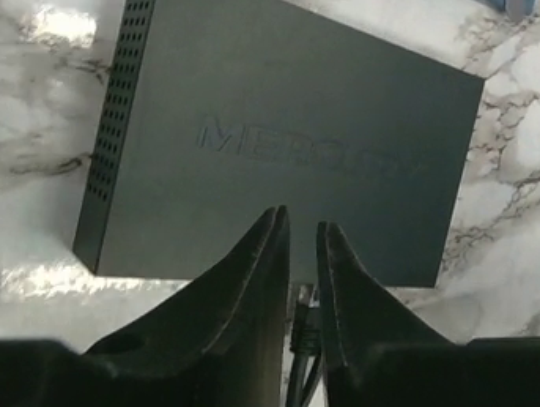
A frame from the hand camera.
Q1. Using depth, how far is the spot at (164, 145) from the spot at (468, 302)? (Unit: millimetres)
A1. 217 mm

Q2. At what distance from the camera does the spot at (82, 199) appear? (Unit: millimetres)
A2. 210 mm

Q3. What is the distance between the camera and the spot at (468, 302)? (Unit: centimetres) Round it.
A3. 34 cm

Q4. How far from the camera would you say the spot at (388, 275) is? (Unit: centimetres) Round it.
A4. 26 cm

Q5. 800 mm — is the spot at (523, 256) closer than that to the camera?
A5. yes

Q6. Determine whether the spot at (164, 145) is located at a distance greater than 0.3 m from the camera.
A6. no

